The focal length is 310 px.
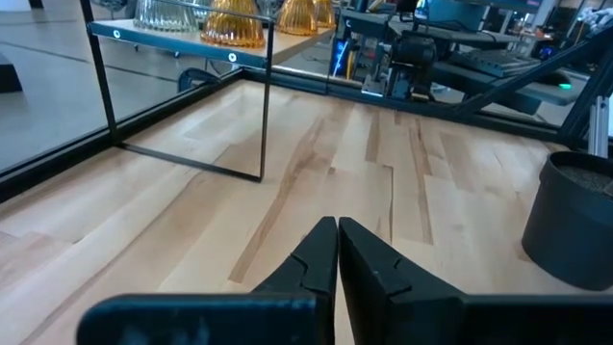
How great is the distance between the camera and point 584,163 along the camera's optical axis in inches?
12.44

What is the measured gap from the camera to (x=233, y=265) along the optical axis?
9.45 inches

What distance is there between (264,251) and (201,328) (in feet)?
0.74

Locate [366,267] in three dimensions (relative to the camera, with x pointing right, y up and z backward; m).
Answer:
(0.014, -0.022, -0.072)

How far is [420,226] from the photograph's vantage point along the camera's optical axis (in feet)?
1.00

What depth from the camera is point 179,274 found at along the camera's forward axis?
229 millimetres

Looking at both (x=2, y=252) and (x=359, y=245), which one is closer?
(x=359, y=245)

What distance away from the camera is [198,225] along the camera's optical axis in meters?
0.27

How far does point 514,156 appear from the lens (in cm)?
47.2

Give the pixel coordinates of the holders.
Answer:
(235, 18)

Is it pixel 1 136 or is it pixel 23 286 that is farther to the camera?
pixel 1 136

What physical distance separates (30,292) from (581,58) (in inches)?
34.12

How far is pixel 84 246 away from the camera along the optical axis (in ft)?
0.79

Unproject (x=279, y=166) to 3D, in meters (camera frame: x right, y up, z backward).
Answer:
(-0.032, 0.007, -0.367)

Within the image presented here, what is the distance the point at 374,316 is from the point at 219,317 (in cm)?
4.3

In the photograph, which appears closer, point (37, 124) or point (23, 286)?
point (23, 286)

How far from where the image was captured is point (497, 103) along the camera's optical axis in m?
0.65

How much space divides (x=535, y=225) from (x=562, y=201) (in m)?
0.04
